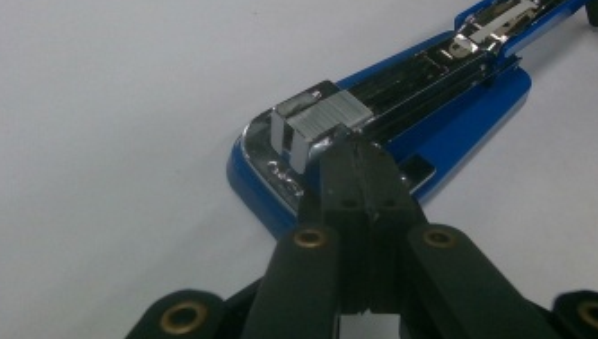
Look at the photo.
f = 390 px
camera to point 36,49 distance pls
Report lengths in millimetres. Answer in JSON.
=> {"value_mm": 166}
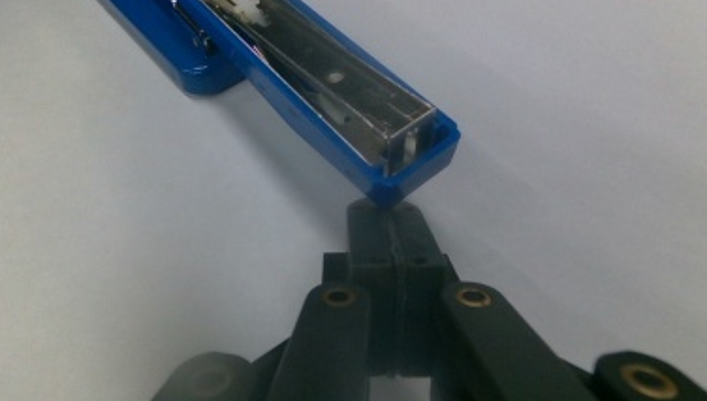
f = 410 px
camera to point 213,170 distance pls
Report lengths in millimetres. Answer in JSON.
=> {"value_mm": 129}
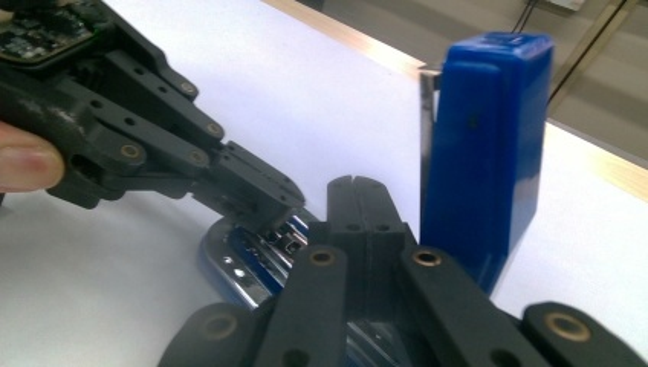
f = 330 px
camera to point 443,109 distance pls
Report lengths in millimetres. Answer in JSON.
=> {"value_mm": 68}
